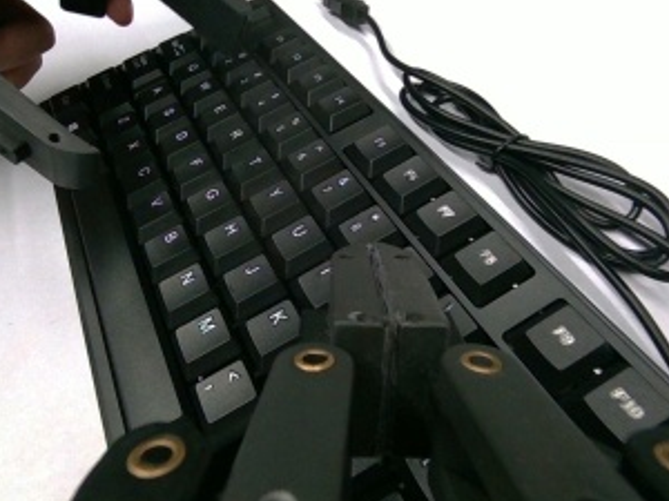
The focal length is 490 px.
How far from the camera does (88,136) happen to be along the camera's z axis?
0.201m

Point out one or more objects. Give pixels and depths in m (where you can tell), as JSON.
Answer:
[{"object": "cable", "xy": [540, 188]}, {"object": "loose USB plug", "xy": [344, 1], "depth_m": 0.246}, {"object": "keys", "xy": [217, 199], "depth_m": 0.166}]

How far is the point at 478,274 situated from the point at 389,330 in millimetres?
66

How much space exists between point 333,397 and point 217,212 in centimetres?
11.4

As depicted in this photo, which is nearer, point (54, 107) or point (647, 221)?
point (647, 221)

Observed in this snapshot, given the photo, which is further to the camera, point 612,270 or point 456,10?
point 456,10

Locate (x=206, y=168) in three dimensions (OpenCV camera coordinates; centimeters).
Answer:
(-4.7, -3.0, 17.6)

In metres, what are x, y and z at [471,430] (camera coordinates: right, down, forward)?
(0.017, 0.022, 0.059)

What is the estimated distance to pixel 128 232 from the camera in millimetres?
170

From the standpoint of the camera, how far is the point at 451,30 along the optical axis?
232 mm

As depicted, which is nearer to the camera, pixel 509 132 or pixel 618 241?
pixel 618 241

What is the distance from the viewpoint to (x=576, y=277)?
150mm

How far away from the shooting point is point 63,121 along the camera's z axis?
212 mm

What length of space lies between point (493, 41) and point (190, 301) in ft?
0.585

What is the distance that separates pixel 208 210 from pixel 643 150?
0.506 ft

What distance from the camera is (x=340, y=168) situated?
0.543ft

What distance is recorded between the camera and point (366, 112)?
0.179 meters

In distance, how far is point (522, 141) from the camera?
16.9cm
